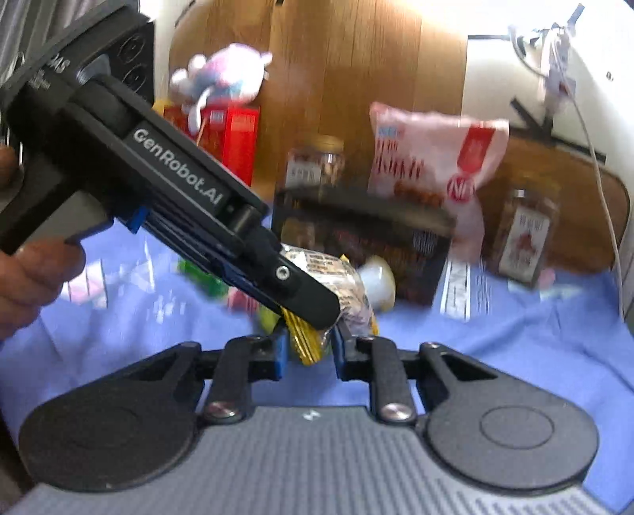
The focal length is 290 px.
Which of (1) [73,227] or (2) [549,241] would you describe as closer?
(1) [73,227]

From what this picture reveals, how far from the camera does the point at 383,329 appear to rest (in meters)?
0.251

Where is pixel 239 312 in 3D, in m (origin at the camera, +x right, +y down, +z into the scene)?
(-0.061, 0.051, 0.252)

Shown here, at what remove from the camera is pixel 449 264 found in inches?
15.92

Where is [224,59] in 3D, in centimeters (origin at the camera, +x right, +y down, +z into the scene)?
(-16.1, -37.0, 45.5)

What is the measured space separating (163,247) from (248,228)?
0.935 ft

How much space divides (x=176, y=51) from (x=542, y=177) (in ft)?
3.020

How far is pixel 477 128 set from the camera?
372 millimetres

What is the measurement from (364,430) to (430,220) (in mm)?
285

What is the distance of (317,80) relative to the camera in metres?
0.513

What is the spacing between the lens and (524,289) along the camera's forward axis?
335 mm

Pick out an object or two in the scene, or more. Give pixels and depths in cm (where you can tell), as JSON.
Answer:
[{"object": "dark box", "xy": [365, 238], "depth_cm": 29.5}, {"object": "pink bag", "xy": [432, 159], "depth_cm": 40.6}, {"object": "peanut packet", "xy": [341, 285]}]

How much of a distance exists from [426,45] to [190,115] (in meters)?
0.452

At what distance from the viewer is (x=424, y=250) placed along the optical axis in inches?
10.55

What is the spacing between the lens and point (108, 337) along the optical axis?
0.189 metres

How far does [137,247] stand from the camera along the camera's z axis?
33.0 centimetres

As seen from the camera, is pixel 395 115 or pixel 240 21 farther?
pixel 240 21
